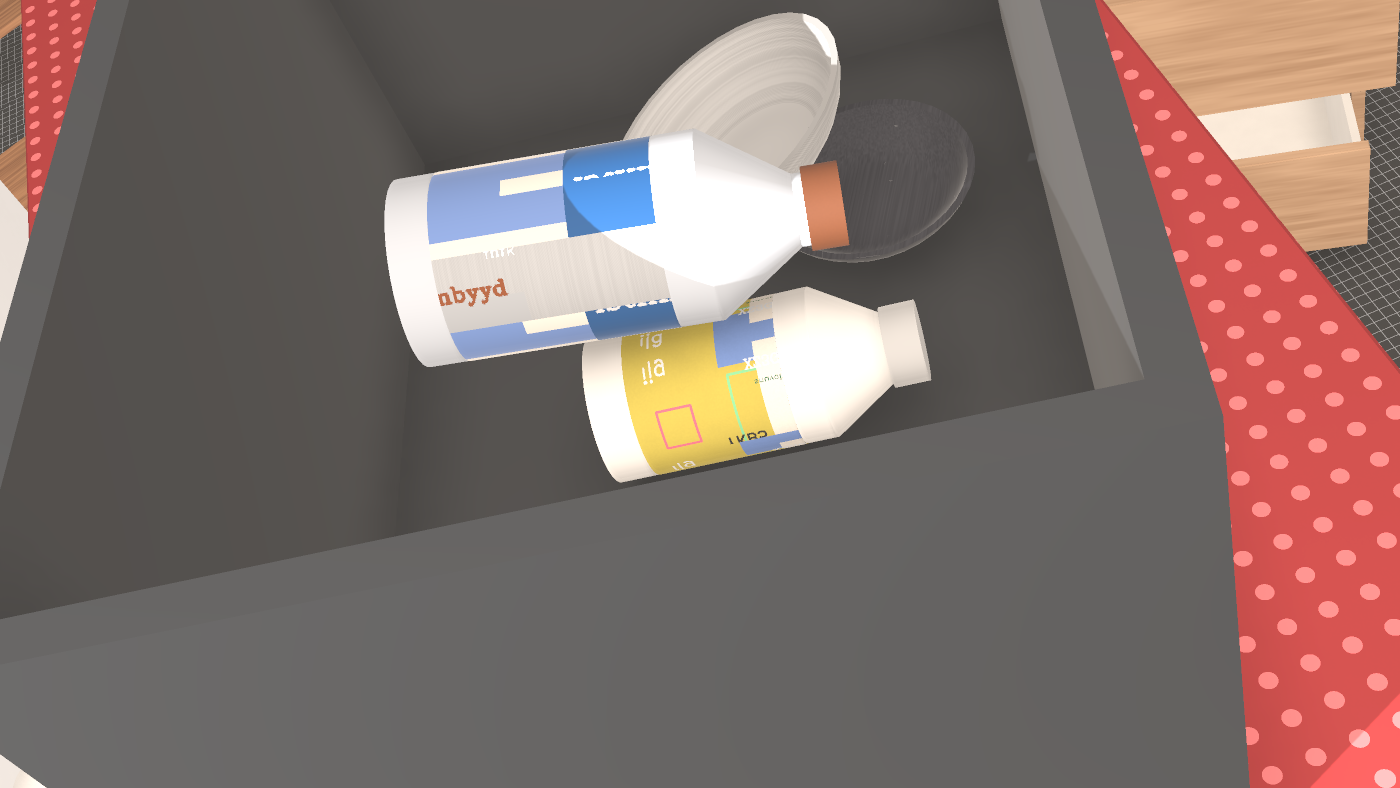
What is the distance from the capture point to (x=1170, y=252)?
359 mm

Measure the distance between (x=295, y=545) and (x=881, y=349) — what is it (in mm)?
215

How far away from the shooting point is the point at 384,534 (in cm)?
65.0

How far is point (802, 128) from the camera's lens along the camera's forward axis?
688mm

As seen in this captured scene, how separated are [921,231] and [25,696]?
0.394m

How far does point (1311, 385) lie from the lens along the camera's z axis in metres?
0.587

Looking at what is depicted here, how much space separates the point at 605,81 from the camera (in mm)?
758

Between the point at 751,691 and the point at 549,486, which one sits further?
the point at 549,486

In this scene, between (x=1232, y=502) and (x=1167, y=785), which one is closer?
(x=1167, y=785)

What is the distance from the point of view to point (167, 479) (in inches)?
19.63

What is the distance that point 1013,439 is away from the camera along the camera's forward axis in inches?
13.45

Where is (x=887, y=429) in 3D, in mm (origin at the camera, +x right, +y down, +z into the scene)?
(70, 13, 623)

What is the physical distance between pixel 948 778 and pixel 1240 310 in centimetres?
24.8

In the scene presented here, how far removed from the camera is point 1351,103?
1666 mm

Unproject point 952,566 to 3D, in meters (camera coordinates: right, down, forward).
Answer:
(0.056, 0.038, 0.369)

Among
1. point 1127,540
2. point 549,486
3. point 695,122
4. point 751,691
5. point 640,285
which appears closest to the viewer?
point 1127,540

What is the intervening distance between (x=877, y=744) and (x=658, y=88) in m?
0.376
